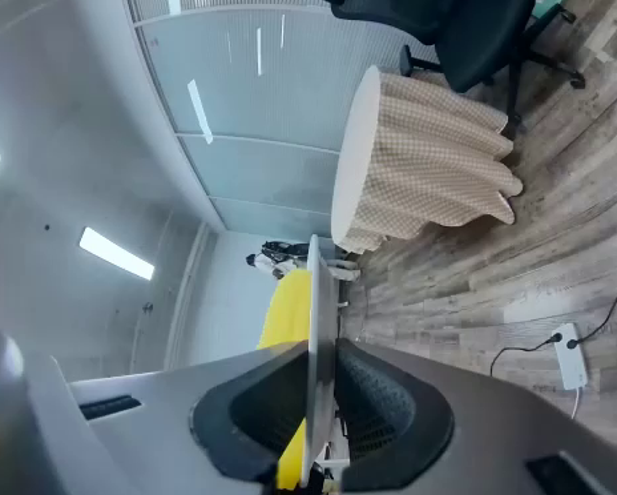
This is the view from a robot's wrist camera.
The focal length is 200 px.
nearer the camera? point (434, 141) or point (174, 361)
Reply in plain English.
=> Looks like point (434, 141).
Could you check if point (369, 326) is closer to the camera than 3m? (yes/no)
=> Yes
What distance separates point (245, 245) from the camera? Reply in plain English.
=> 3.57m or so.
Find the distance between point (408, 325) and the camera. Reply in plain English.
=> Roughly 1.35m from the viewpoint.
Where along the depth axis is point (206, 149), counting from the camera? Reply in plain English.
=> I'd say 1.81m.
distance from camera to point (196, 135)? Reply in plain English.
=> Estimated at 1.64m.
